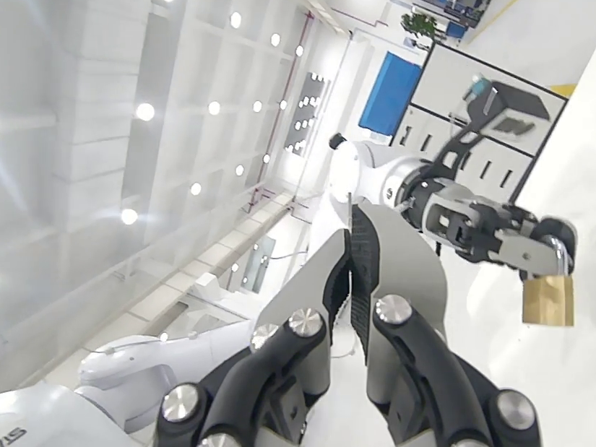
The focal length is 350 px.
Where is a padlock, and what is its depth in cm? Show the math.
Location: (548, 299)
Edges: (522, 300), (573, 300)
Size in the image = 573 - 522 = 51 px
Real size ≈ 3.4 cm
Depth = focal length × real size / size in the image = 350 × 3.4 / 51 = 23.3 cm
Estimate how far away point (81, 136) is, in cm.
322.9
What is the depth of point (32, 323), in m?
3.458
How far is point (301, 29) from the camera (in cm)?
592.3
